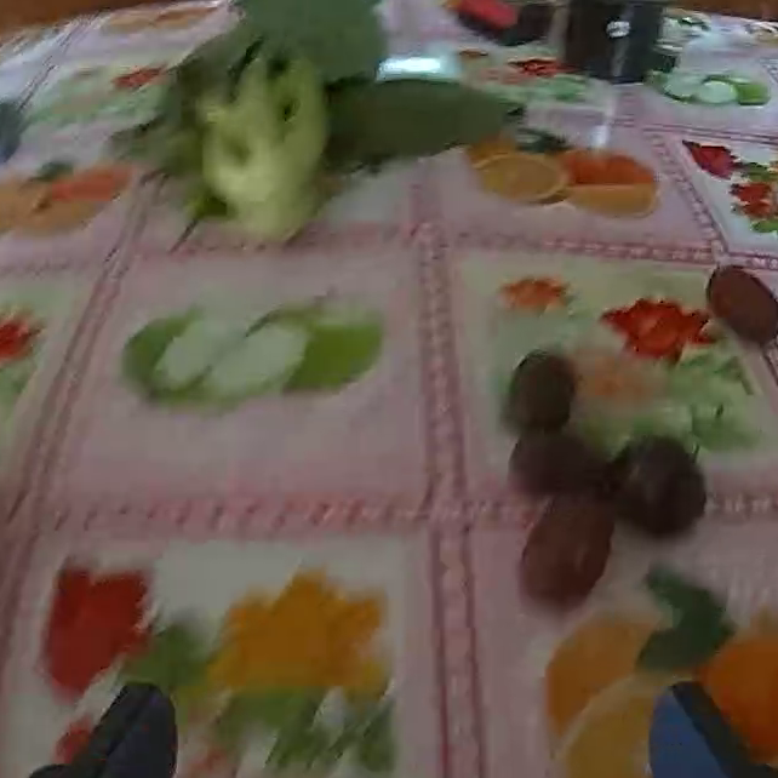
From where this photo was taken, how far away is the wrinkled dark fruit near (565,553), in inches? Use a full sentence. The wrinkled dark fruit near (565,553) sits 6.8 inches from the camera.
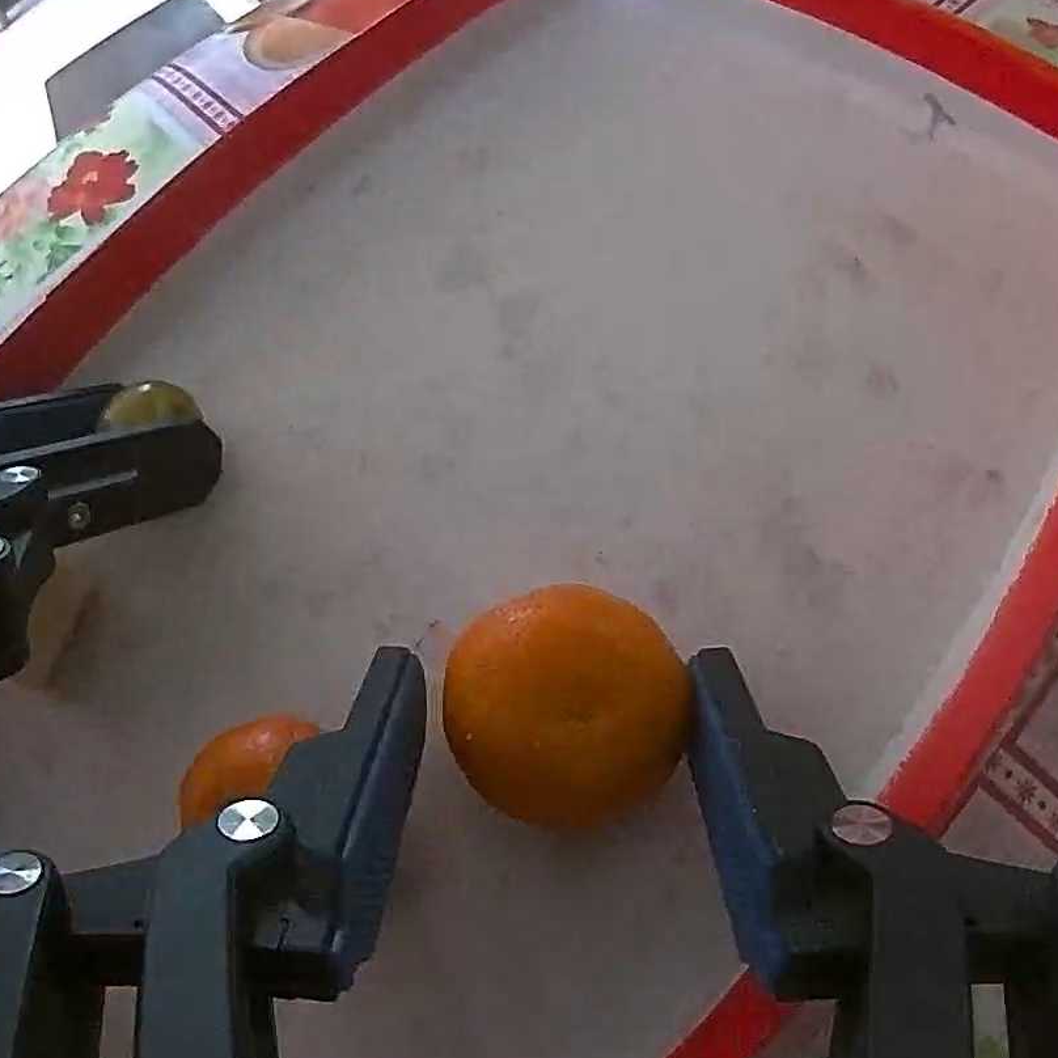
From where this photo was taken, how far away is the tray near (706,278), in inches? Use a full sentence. The tray near (706,278) sits 6.6 inches from the camera.
